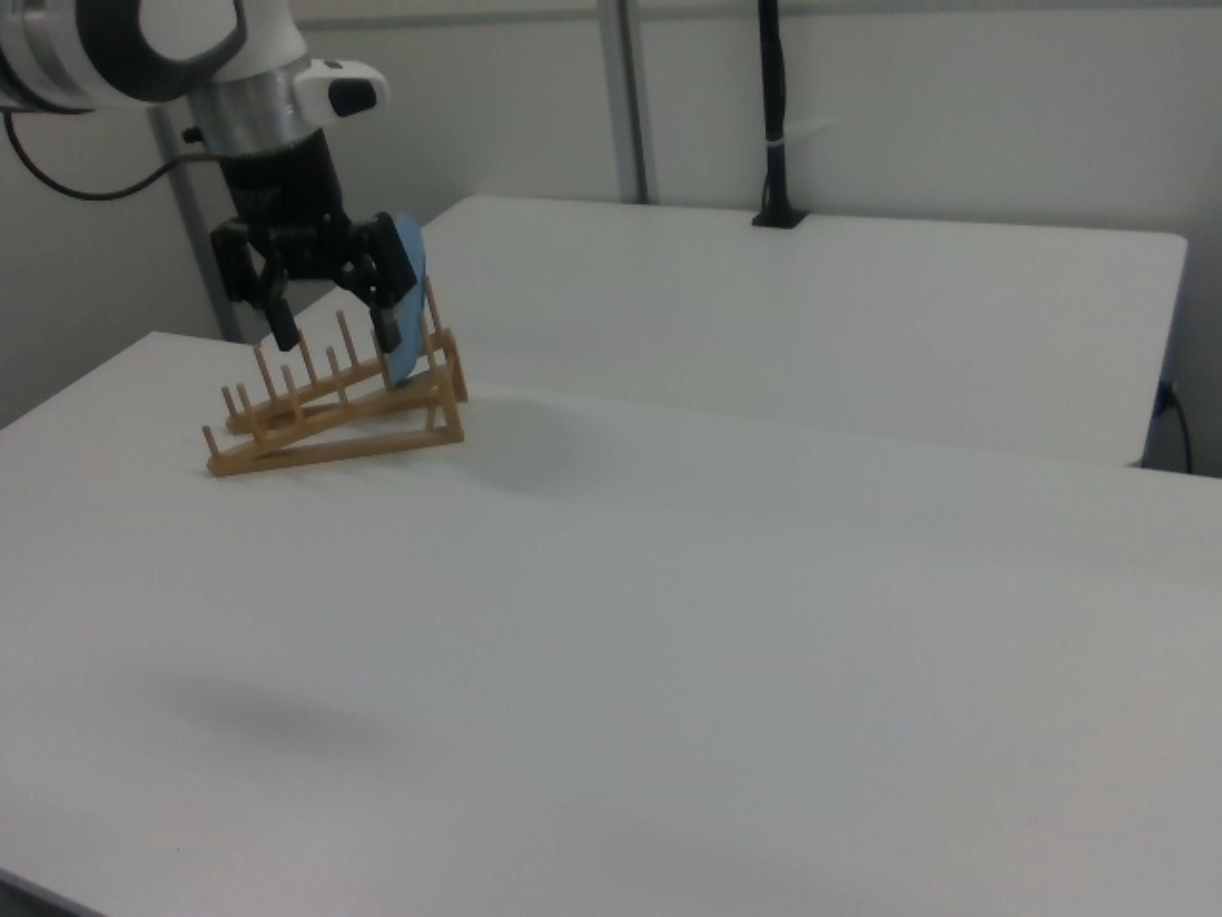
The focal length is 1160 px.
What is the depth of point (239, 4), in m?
0.715
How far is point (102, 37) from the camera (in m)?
0.649
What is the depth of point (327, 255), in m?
0.840
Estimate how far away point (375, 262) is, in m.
0.831
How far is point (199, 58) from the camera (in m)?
0.686
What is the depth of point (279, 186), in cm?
79.4
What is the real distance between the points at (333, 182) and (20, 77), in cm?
20.7
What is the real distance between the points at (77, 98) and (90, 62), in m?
0.046
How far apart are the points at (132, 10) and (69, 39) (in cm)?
3.9
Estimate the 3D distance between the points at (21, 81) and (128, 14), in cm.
9.7
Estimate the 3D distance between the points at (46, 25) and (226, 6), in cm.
10.1
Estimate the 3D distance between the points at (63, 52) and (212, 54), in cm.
8.2
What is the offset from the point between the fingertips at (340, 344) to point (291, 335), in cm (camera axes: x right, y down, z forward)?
-4.2, -0.9, 1.2
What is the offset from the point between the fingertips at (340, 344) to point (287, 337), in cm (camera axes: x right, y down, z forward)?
-4.4, -0.7, 0.7
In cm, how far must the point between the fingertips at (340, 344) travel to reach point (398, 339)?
5.6
